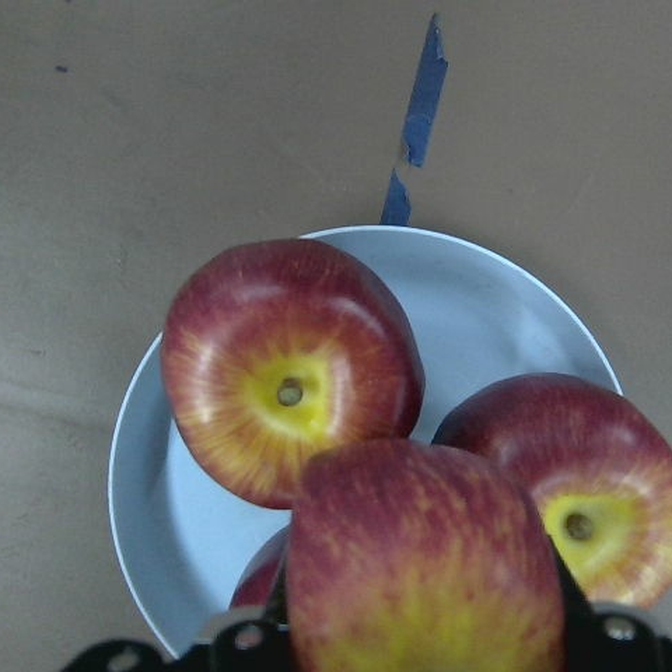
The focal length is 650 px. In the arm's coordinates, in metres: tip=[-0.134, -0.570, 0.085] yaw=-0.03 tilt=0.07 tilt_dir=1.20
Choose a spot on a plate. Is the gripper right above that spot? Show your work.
Plate: pixel (489, 322)
Spot straight below the gripper: (398, 487)
Gap right in the picture ≈ 0.032 m
Gap up in the picture ≈ 0.062 m
Picture right, in the arm's axes = (cos(yaw), sin(yaw)) = (cos(-0.03), sin(-0.03)) = (1.000, -0.030)
Picture up, in the arm's axes = (-sin(yaw), cos(yaw)) = (0.030, 1.000)
Move = gap right * picture right + gap up * picture up = 0.032 * (1.000, -0.030) + 0.062 * (0.030, 1.000) = (0.034, 0.061) m
New position = tip + move = (-0.134, -0.570) + (0.034, 0.061) = (-0.100, -0.509) m
Length of the move = sqrt(0.034^2 + 0.061^2) = 0.070 m
Lined up (within 0.02 m)? 0.070 >= 0.02, so no
